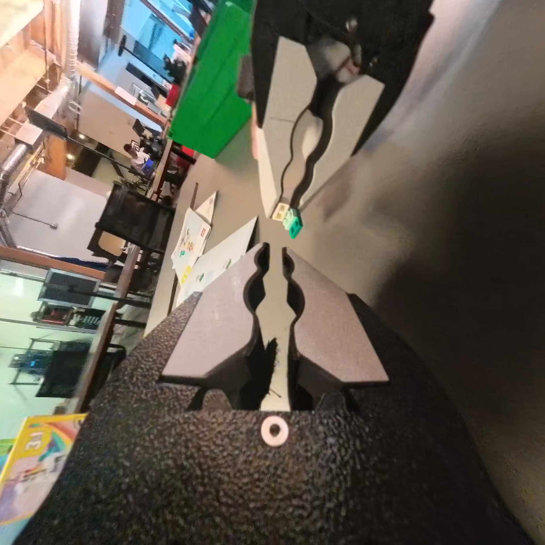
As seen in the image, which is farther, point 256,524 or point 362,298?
point 362,298

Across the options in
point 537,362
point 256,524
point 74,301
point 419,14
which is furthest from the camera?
point 74,301

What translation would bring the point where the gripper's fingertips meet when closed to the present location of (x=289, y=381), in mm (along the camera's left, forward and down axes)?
(-12, 11, 92)

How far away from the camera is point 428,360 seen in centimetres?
10.5

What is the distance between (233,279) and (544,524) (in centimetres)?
12.9

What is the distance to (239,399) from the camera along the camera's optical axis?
0.637ft

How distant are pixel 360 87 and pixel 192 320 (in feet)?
0.513

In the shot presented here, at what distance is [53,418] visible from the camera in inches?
12.83

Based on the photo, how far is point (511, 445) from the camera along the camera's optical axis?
0.079 meters

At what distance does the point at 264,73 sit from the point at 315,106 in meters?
0.051

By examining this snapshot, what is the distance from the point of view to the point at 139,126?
4563 millimetres

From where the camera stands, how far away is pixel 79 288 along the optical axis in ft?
5.600

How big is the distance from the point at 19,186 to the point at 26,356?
3.559 meters

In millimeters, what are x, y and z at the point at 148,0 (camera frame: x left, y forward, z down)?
(2474, 4544, -5395)

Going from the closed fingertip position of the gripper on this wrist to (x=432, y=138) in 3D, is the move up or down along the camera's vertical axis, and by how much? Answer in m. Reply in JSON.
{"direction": "up", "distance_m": 0.064}

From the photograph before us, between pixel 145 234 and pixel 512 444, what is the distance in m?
2.251

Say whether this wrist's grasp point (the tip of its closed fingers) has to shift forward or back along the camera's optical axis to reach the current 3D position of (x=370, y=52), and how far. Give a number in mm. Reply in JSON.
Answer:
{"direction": "back", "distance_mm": 27}

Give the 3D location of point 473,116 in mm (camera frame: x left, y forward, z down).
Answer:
(-106, 121, -82)

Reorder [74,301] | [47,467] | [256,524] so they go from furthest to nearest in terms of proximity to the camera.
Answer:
[74,301]
[47,467]
[256,524]

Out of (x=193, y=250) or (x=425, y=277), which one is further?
(x=193, y=250)

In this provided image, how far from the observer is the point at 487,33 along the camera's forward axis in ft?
0.420

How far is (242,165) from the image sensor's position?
1.214 feet

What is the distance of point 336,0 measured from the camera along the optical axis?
0.107 m

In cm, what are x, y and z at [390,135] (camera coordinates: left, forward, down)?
(-8.2, 15.9, -9.5)

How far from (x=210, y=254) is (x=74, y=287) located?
1.923 meters

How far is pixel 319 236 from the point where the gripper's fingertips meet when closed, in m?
0.052

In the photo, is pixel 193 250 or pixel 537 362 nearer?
pixel 537 362
